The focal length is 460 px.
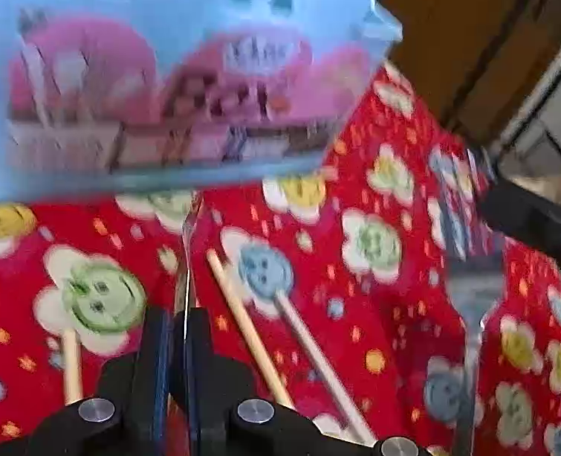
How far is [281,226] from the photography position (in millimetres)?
220

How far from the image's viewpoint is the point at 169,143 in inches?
7.02

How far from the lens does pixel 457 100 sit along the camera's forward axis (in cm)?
52.6

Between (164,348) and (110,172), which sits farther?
(110,172)

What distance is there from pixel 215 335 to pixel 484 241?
0.110 metres

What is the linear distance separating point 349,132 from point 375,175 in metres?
0.068

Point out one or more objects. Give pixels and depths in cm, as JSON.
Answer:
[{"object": "fork", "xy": [477, 286], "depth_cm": 17.0}]

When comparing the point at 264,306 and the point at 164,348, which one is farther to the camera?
the point at 264,306

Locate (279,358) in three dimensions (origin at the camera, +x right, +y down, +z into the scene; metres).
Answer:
(0.001, 0.052, 0.178)

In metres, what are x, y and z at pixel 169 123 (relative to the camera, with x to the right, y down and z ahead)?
(-0.042, -0.040, 0.170)

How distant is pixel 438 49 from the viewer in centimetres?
96.3

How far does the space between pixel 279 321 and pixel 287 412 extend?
0.106 metres

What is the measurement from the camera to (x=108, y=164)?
0.565 ft

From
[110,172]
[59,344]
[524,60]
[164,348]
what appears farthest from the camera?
[524,60]

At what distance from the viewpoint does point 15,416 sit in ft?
0.391

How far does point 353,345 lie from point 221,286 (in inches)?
2.62

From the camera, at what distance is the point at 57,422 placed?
72 millimetres

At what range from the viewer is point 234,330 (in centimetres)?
17.4
